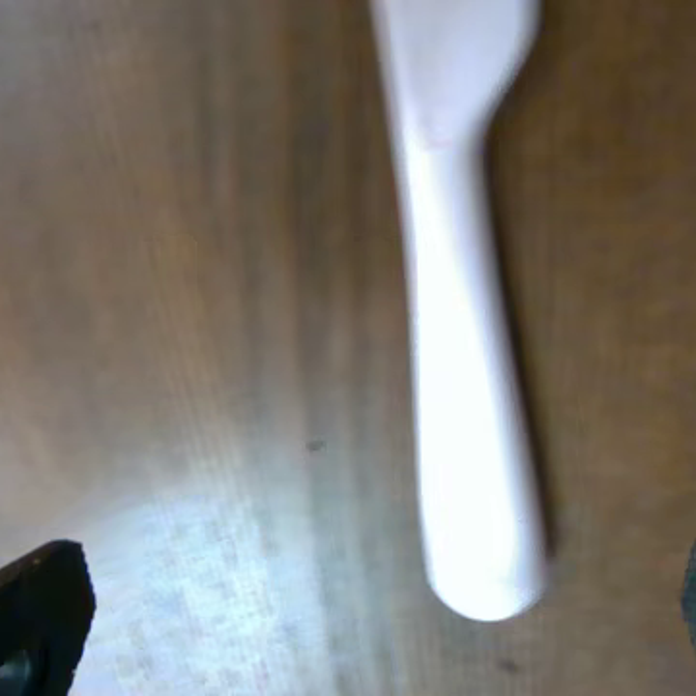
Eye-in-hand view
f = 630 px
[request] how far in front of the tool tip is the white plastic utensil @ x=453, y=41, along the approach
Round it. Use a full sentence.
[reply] The gripper's remaining advance to be level with the white plastic utensil @ x=453, y=41 is 4 centimetres.
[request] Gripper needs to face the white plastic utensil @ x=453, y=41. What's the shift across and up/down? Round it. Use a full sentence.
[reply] You point straight at the white plastic utensil @ x=453, y=41 after moving 1 centimetre right and 7 centimetres up.
